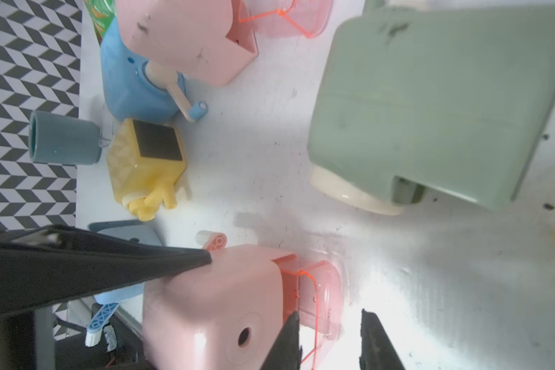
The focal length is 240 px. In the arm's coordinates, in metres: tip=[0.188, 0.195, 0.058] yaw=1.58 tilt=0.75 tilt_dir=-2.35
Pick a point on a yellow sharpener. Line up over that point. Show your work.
Yellow sharpener: at (145, 164)
Where the gripper would land: (371, 282)
Error right in the picture ≈ -0.196 m
Error up in the picture ≈ 0.072 m
Picture right, in the arm's axes = (cos(yaw), sin(yaw)) = (cos(1.58), sin(1.58)) = (-0.009, 1.000)
Picture up, in the arm's axes = (-sin(yaw), cos(yaw)) = (-1.000, -0.009)
Move = error right × picture right + error up × picture up = -0.196 × (-0.009, 1.000) + 0.072 × (-1.000, -0.009) = (-0.070, -0.197) m
New position = tip + move = (0.188, 0.195) + (-0.070, -0.197) = (0.118, -0.002) m
Length of the move = √((-0.070)² + (-0.197)²) = 0.209 m
Lined up already (within 0.02 m)? 0.209 ≥ 0.02, so no
